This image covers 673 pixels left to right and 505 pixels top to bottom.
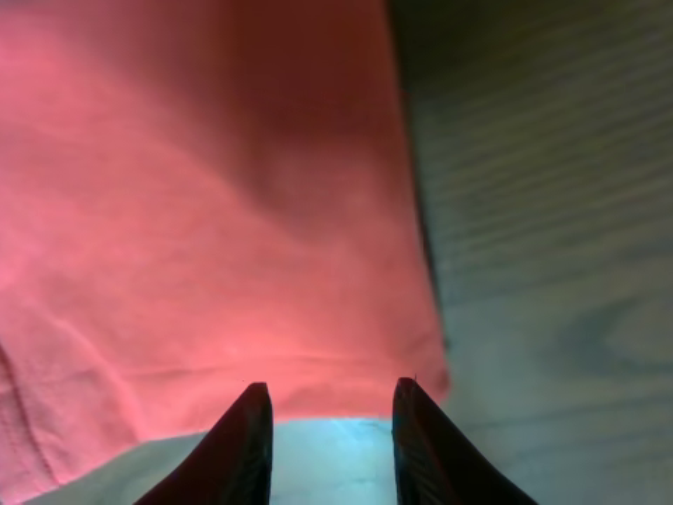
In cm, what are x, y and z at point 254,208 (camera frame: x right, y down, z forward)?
(-2.8, -1.5, 15.6)

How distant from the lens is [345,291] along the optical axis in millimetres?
171

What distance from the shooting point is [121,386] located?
184 millimetres

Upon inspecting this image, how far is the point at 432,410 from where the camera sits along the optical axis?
7.8cm

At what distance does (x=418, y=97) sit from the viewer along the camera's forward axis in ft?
0.478

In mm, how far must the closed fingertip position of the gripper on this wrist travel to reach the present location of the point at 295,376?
94

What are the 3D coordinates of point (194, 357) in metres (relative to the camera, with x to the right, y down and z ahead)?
(-0.057, 0.042, 0.181)

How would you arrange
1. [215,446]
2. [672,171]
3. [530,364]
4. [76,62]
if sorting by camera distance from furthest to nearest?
[530,364] → [672,171] → [76,62] → [215,446]

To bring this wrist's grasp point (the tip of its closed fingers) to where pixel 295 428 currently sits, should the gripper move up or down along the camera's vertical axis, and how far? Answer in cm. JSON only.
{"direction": "down", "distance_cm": 4.4}

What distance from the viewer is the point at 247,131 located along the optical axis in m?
0.144

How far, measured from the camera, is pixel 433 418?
0.245ft

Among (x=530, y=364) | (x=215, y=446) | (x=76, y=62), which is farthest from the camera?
(x=530, y=364)

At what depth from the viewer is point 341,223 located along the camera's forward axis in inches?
6.27

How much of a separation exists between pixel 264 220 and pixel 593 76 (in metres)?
0.116

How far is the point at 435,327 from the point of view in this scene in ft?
0.595

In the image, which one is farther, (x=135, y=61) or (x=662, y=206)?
(x=662, y=206)

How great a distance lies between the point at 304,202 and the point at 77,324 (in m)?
0.100

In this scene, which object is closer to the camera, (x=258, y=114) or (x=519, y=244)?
(x=258, y=114)

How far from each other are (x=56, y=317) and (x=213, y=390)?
0.067m

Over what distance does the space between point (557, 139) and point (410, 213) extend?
5.4cm

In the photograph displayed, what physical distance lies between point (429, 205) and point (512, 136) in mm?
35

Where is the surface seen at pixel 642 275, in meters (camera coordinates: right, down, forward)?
(0.116, 0.009, 0.173)

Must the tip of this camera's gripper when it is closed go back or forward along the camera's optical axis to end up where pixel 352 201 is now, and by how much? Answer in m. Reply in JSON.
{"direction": "forward", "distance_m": 0.061}

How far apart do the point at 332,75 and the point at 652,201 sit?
4.74 inches

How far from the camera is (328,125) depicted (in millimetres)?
144

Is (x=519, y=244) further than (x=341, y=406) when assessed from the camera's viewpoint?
No

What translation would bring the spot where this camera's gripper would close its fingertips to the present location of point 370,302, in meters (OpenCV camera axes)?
(0.015, -0.016, 0.078)
